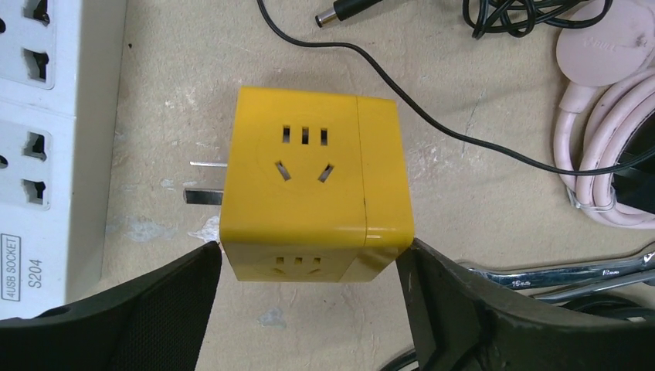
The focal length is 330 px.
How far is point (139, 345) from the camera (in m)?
0.085
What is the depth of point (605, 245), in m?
0.213
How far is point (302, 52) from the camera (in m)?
0.151
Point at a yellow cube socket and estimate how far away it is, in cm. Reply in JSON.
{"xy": [317, 219], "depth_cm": 9.8}
